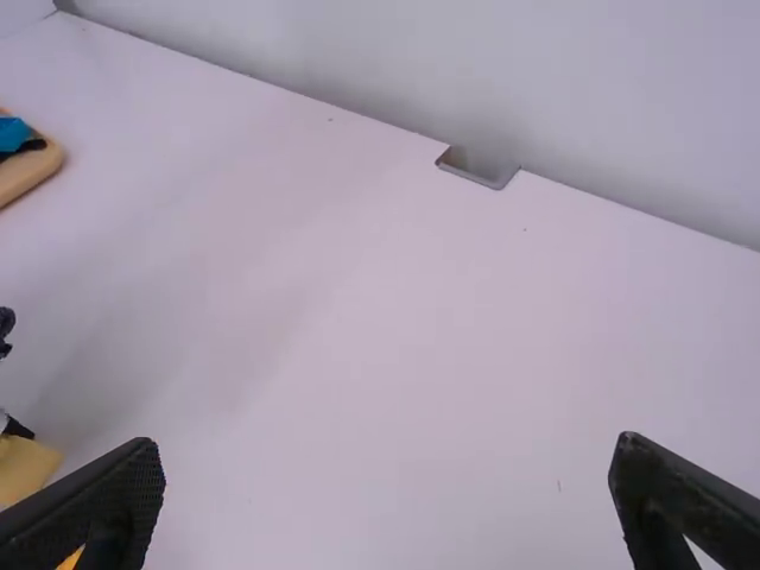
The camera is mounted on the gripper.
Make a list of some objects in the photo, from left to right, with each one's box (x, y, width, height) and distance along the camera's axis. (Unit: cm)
wooden cutting board: [0, 126, 64, 82]; 45.9 cm
blue cloth: [0, 116, 32, 36]; 46.9 cm

